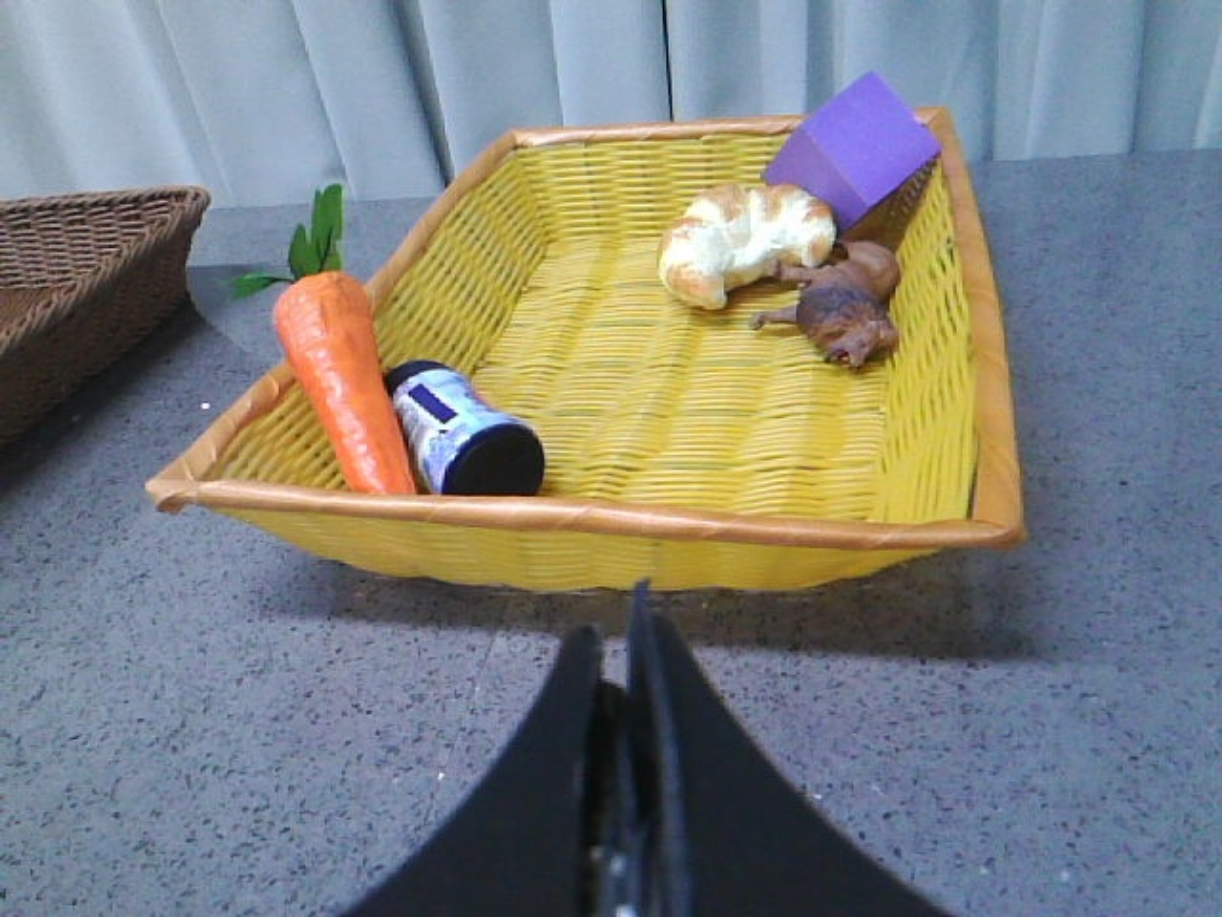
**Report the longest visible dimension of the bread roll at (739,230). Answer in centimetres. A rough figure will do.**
10 cm

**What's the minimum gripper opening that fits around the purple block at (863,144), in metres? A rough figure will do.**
0.07 m

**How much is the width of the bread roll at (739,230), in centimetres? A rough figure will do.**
6 cm

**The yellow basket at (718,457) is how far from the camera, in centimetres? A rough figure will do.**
41 cm

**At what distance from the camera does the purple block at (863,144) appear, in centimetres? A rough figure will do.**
51 cm

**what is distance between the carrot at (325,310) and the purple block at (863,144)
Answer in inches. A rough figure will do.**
12 in

